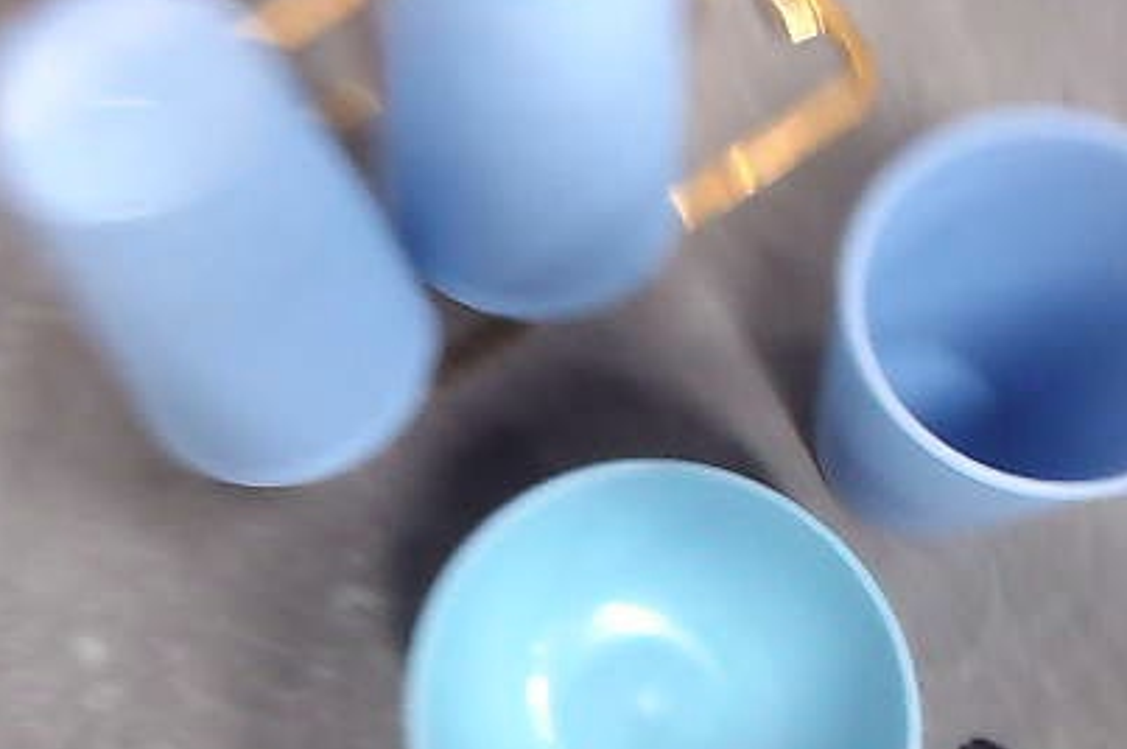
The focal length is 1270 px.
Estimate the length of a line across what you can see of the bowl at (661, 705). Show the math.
Actual span ≈ 12.0 cm
Edge pixels: (406, 719), (918, 719)
Span in pixels = 918 − 406 = 512 px
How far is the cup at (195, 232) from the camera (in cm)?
27.5
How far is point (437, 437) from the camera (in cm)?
37.9
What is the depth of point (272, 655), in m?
0.37
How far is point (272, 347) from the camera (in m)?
0.28
